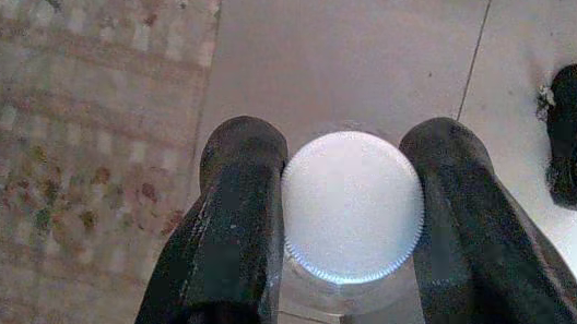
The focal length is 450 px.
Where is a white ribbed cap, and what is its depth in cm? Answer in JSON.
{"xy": [351, 188], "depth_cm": 8.6}
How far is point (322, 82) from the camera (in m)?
0.646
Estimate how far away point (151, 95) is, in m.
0.667
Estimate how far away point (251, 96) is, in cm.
66.0
